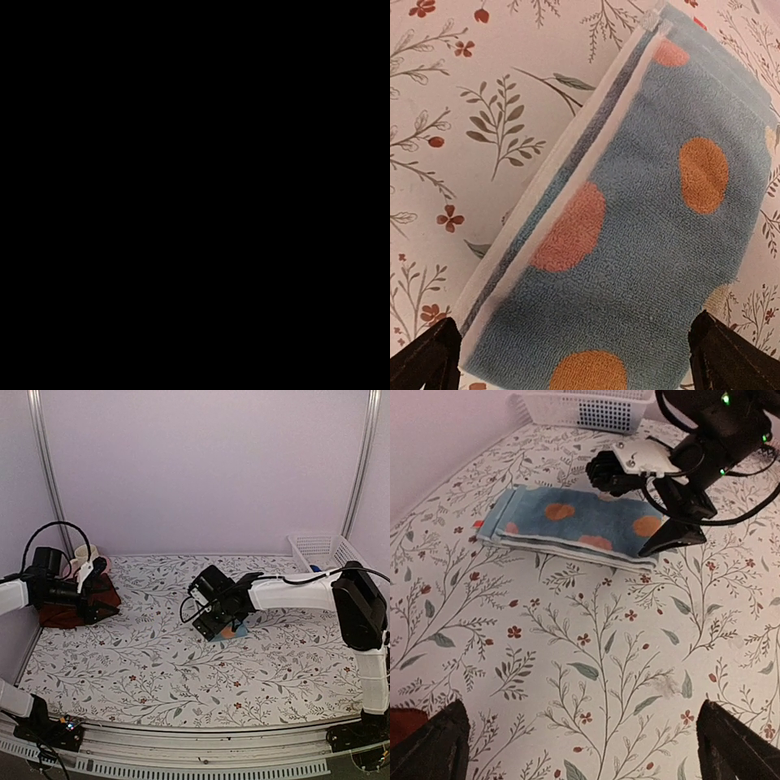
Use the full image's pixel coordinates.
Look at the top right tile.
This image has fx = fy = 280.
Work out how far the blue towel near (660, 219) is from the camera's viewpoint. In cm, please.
The distance from the camera to the blue towel near (660, 219) is 13.8 centimetres.

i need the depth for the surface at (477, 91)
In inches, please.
The camera sees the surface at (477, 91) at a depth of 5.1 inches.

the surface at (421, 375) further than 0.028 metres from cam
yes

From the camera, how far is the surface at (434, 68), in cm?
Seen from the camera, the surface at (434, 68) lies at a depth of 12.2 centimetres.

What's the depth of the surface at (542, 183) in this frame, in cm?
The depth of the surface at (542, 183) is 13.1 centimetres.

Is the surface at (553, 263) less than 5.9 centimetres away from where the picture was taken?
no

